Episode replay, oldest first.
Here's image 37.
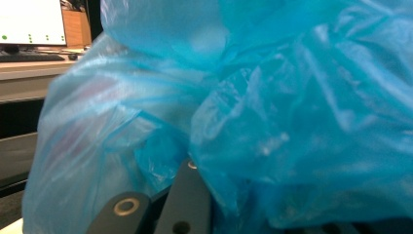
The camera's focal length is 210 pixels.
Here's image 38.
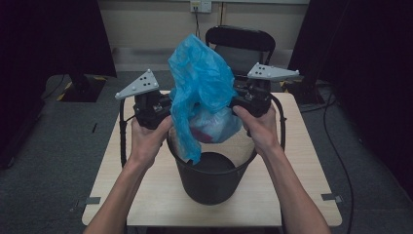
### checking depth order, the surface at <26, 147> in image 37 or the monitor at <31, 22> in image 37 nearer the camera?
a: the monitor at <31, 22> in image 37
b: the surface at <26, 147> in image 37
b

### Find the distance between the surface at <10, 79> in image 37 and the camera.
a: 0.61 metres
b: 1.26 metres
b

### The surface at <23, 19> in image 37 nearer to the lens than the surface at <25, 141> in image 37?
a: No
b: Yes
a

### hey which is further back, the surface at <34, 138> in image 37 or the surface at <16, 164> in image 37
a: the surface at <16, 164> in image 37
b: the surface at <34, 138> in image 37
b

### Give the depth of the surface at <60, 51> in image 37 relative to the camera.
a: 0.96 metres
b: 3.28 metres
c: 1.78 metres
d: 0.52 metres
c

